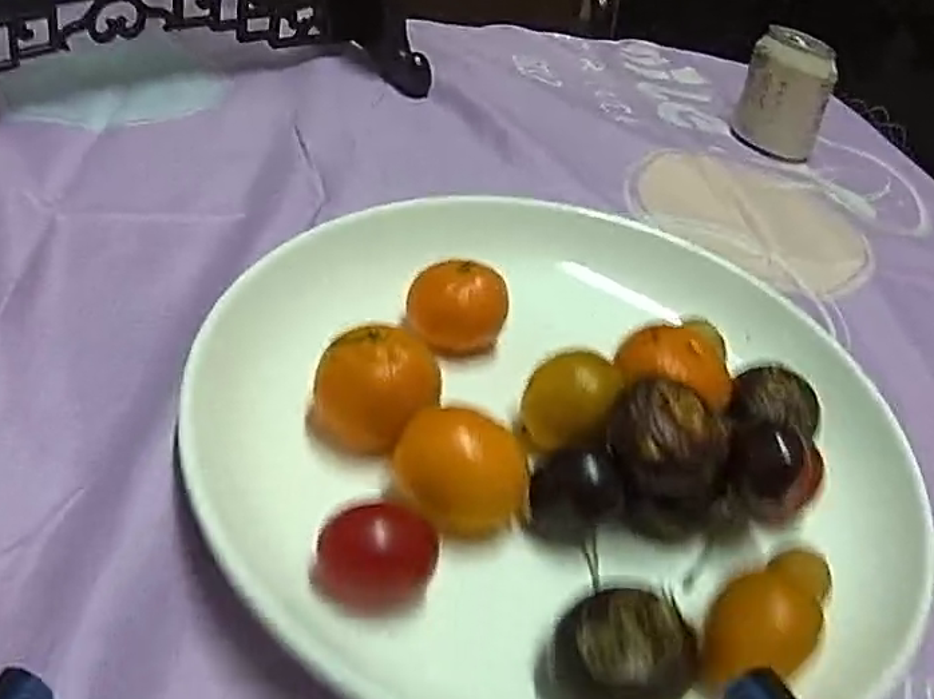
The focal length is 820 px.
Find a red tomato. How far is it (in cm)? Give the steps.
Pixel: (372, 547)
Edges: (316, 555), (438, 555)
Size in the image = 438 - 316 = 122 px
Actual size ~ 3.3 cm
Distance from the camera = focal length * actual size / size in the image = 820 * 3.3 / 122 = 22.2 cm
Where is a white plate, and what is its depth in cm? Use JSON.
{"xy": [447, 667], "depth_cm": 21.5}
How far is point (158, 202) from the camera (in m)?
0.39
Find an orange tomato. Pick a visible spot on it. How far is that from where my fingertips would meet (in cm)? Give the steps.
Where the fingertips would meet: at (381, 653), depth ~ 13.1 cm
Orange tomato: at (380, 378), depth ~ 24.9 cm
Forward = object depth - fingertip depth = 24.9 - 13.1 = 11.8 cm
Right of the fingertips ~ -0.1 cm
Down from the fingertips ~ -5.3 cm
Distance = sqrt(forward**2 + right**2 + down**2) = sqrt(11.8**2 + (-0.1)**2 + (-5.3)**2) = 12.9 cm
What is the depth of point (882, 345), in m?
0.36
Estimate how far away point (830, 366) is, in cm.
29.7
